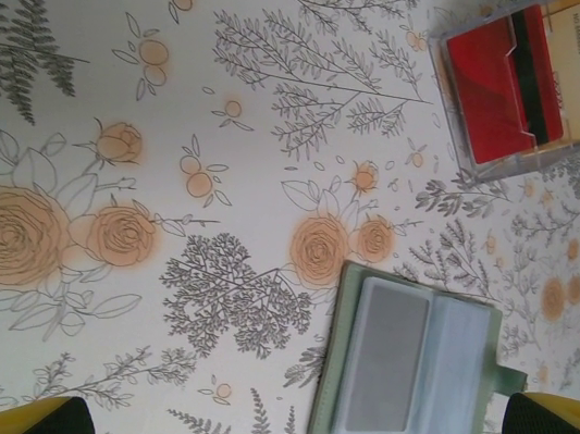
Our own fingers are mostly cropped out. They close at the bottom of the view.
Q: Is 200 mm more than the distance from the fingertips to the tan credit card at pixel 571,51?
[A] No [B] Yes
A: [A]
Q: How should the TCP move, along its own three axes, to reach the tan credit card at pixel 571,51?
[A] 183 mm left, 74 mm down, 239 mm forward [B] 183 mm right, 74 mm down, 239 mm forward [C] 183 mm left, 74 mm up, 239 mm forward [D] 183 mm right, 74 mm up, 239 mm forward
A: [D]
